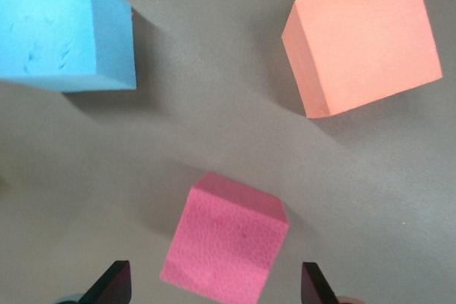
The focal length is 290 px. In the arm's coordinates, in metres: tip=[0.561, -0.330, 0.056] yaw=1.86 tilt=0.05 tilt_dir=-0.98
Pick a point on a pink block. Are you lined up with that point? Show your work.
Pink block: pixel (230, 233)
Where the gripper would land: (216, 274)
Gap right in the picture: about 0.009 m
Gap up in the picture: about 0.026 m
Picture right, in the arm's axes = (cos(yaw), sin(yaw)) = (cos(1.86), sin(1.86)) = (-0.285, 0.958)
Picture up, in the arm's axes = (-sin(yaw), cos(yaw)) = (-0.958, -0.285)
Move = gap right * picture right + gap up * picture up = 0.009 * (-0.285, 0.958) + 0.026 * (-0.958, -0.285) = (-0.027, 0.001) m
New position = tip + move = (0.561, -0.330) + (-0.027, 0.001) = (0.534, -0.329) m
Length of the move = sqrt((-0.027)^2 + 0.001^2) = 0.027 m
Lined up (within 0.02 m)? 0.027 >= 0.02, so no
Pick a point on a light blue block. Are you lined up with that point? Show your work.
Light blue block: pixel (62, 37)
Where the gripper would land: (216, 274)
Gap right in the picture: about -0.079 m
Gap up in the picture: about 0.134 m
Picture right, in the arm's axes = (cos(yaw), sin(yaw)) = (cos(1.86), sin(1.86)) = (-0.285, 0.958)
Picture up, in the arm's axes = (-sin(yaw), cos(yaw)) = (-0.958, -0.285)
Move = gap right * picture right + gap up * picture up = -0.079 * (-0.285, 0.958) + 0.134 * (-0.958, -0.285) = (-0.106, -0.114) m
New position = tip + move = (0.561, -0.330) + (-0.106, -0.114) = (0.455, -0.444) m
Length of the move = sqrt((-0.106)^2 + (-0.114)^2) = 0.156 m
Lined up (within 0.02 m)? 0.156 >= 0.02, so no
